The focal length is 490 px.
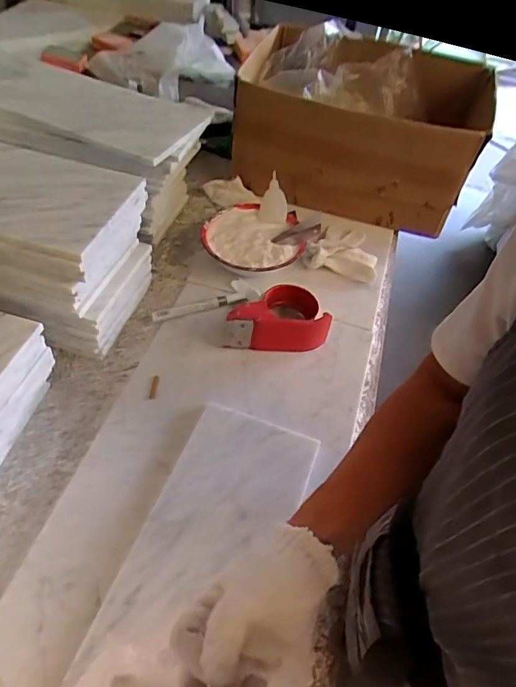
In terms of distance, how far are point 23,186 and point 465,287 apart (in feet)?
6.007

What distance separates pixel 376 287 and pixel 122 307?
1.305ft

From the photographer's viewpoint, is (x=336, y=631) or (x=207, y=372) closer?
(x=336, y=631)

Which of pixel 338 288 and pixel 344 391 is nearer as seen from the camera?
pixel 344 391

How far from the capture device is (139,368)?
67.4 centimetres

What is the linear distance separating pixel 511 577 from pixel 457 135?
2.294ft

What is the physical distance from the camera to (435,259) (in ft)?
6.293

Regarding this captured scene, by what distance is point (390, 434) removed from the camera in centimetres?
41.6

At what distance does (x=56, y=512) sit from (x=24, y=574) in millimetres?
66

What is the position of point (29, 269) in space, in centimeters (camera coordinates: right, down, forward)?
(-25.7, -8.3, 55.0)

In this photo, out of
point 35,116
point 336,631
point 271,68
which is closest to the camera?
point 336,631

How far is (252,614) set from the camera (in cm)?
32.8

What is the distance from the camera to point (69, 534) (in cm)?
53.4

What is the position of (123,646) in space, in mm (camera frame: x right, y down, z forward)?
(-125, 282, 455)

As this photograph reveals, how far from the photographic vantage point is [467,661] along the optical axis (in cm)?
28.1

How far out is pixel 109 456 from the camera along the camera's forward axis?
581mm

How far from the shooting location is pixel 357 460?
410mm

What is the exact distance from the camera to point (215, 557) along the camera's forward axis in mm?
518

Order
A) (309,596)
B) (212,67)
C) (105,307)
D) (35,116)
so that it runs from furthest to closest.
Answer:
(212,67), (35,116), (105,307), (309,596)

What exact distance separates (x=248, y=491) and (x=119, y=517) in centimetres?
14.8

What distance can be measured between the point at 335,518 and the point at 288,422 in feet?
0.820

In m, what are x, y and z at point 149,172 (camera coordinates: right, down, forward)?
(-0.150, -0.236, 0.677)
